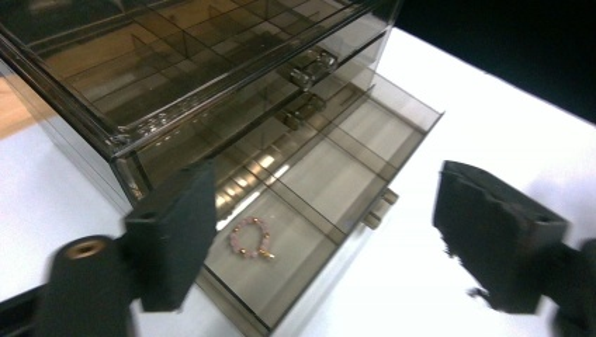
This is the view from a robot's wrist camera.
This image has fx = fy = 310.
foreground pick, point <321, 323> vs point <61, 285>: Point <61, 285>.
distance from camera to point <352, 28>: 19.2 centimeters.
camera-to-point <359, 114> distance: 28.1 centimeters.
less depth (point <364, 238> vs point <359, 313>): Point <359, 313>.
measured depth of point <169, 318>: 16.7 centimeters.
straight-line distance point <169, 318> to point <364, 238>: 13.1 centimeters.
